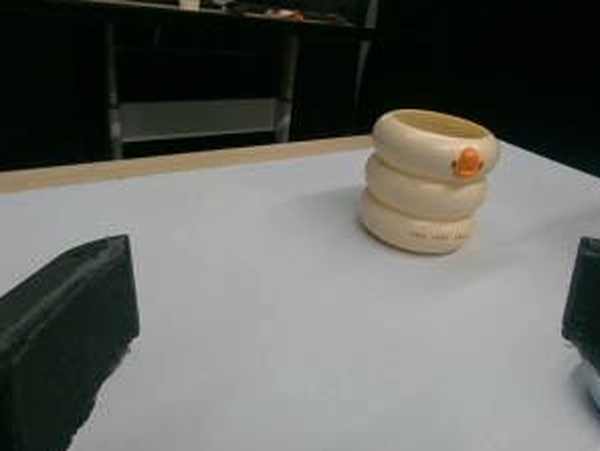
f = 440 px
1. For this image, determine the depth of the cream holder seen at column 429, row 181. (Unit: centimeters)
33 centimetres
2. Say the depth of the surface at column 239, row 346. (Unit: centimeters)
25 centimetres
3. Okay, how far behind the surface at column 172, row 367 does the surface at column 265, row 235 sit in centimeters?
13 centimetres
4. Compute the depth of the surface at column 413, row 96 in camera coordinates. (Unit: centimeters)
168 centimetres
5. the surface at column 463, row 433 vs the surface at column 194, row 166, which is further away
the surface at column 194, row 166
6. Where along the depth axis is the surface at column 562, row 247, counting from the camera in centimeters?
41 centimetres
